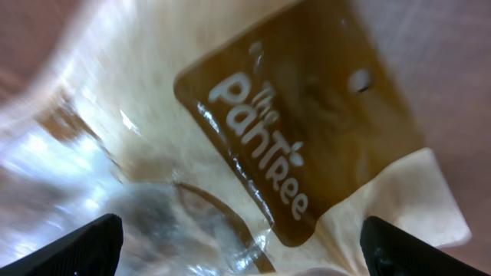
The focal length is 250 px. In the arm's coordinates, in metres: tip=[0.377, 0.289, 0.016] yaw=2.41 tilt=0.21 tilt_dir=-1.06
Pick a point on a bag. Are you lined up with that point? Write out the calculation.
Bag: pixel (229, 153)
Spot straight below the gripper: (249, 204)
Gap right in the image ≈ -0.009 m
Gap up in the image ≈ 0.023 m
Image right, in the arm's axes = (cos(yaw), sin(yaw)) = (cos(2.41), sin(2.41)) = (-0.744, 0.668)
Image up, in the arm's axes = (-sin(yaw), cos(yaw)) = (-0.668, -0.744)
Move = gap right · image right + gap up · image up = -0.009 · (-0.744, 0.668) + 0.023 · (-0.668, -0.744) = (-0.009, -0.023) m
Goal = tip + move = (0.377, 0.289) + (-0.009, -0.023) = (0.368, 0.266) m
Length of the move = √((-0.009)² + (-0.023)²) = 0.025 m
Lined up (within 0.02 m)? 0.025 ≥ 0.02, so no
